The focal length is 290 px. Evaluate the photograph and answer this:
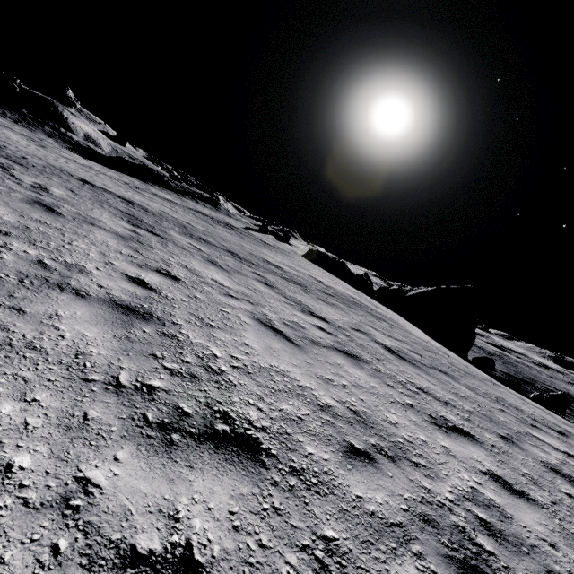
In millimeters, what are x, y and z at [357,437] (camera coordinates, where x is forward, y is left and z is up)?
(3172, -778, -1660)

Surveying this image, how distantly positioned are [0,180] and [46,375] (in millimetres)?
7538

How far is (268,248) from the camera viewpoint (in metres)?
22.7

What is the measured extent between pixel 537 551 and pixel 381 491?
1660mm

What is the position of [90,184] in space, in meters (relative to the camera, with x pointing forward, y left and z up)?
(13.36, 9.16, 4.78)

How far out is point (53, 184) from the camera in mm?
9312

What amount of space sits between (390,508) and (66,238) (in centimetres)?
610

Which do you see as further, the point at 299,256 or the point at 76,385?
the point at 299,256

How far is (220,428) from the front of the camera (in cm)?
238

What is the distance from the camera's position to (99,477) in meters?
1.61

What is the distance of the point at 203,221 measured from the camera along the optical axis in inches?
846

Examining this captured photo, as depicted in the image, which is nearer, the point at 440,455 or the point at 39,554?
the point at 39,554

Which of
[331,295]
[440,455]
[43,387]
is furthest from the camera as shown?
[331,295]

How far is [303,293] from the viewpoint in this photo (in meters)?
10.6

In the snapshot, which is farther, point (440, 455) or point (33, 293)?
point (440, 455)

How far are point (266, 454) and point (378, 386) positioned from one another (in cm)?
315

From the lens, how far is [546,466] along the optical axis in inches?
187

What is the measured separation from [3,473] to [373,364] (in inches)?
222

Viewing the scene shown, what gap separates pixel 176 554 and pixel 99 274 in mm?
3855

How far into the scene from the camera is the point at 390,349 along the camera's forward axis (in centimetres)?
805

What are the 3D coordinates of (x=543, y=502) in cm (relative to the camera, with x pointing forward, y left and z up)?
(358, -320, -269)

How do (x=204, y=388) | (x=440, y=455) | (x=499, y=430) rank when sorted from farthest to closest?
(x=499, y=430) → (x=440, y=455) → (x=204, y=388)

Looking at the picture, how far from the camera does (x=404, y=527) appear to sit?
7.38 feet
